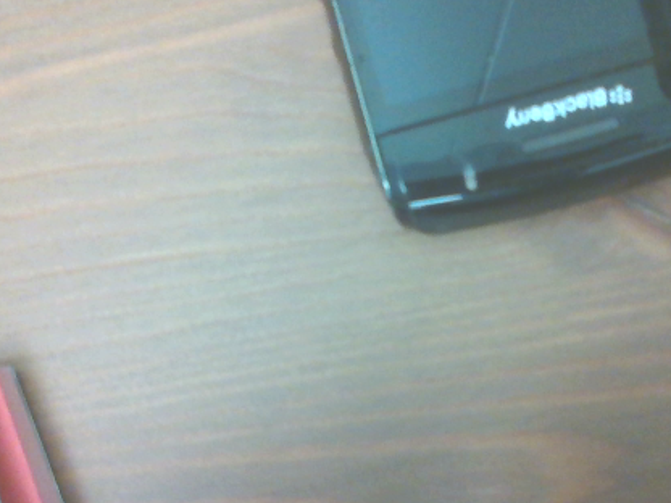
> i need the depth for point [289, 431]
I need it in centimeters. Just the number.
17.7
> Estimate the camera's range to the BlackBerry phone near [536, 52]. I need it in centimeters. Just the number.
15.8
